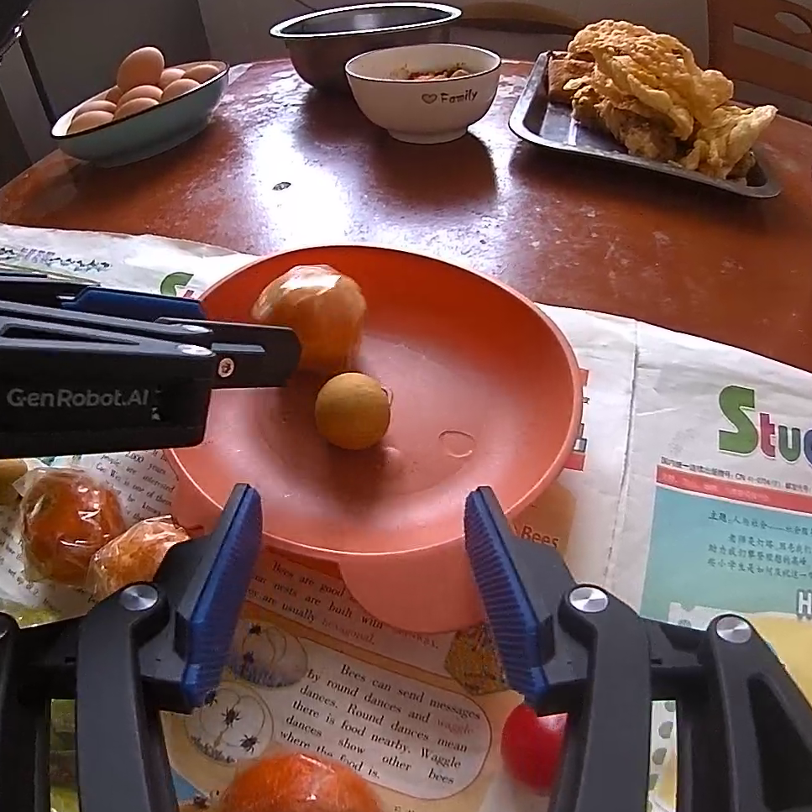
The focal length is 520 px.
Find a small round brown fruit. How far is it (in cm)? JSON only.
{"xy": [351, 404], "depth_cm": 16.8}
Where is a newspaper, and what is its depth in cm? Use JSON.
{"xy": [725, 479], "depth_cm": 15.3}
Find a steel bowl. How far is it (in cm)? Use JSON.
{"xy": [323, 40], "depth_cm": 37.6}
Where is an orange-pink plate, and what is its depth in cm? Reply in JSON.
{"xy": [477, 369], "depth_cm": 19.4}
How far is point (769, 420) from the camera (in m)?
0.16
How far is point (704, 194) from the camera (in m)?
0.28
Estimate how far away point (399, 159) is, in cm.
33.8
